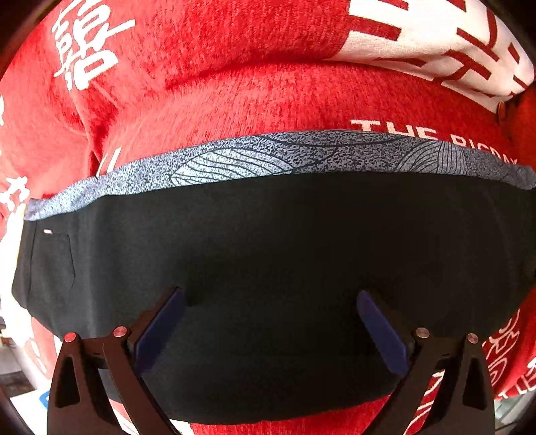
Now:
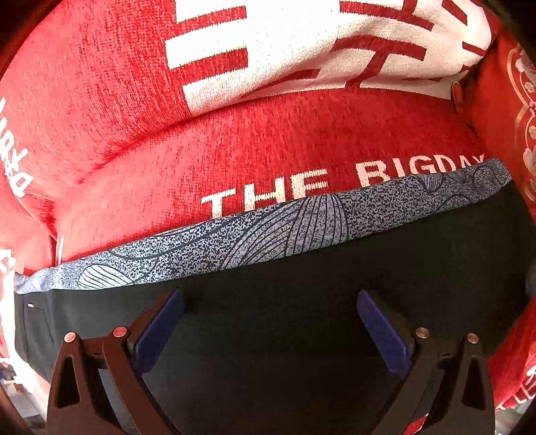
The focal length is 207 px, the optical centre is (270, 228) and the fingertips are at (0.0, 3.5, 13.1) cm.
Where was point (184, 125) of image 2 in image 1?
[311, 64]
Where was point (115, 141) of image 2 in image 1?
[256, 47]
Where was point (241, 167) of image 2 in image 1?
[379, 109]
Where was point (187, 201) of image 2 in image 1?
[336, 118]
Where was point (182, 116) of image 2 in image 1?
[330, 53]
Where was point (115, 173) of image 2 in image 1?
[223, 84]
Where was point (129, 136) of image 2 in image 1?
[275, 48]
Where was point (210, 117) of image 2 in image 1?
[335, 66]
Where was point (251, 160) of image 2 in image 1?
[385, 107]
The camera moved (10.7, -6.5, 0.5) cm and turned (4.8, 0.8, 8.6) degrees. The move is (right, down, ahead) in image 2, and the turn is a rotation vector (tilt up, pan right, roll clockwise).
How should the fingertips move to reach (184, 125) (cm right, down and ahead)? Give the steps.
In image 1: (311, 64)
Lens distortion: too large to triangulate
Estimated depth ≈ 18.5 cm
Right of the camera ≈ -9.1 cm
Down from the camera ≈ -10.8 cm
From the fingertips = (right, down, depth) - fingertips = (-9.1, -10.8, 18.5) - (0.0, 3.5, 13.1) = (-9.1, -14.3, 5.4) cm
Between the fingers? no
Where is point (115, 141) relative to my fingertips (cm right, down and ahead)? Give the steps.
In image 1: (256, 47)
Lens distortion: too large to triangulate
Estimated depth ≈ 13.8 cm
Right of the camera ≈ -14.3 cm
Down from the camera ≈ -8.0 cm
From the fingertips = (right, down, depth) - fingertips = (-14.3, -8.0, 13.8) - (0.0, 3.5, 13.1) = (-14.3, -11.5, 0.7) cm
Between the fingers? no
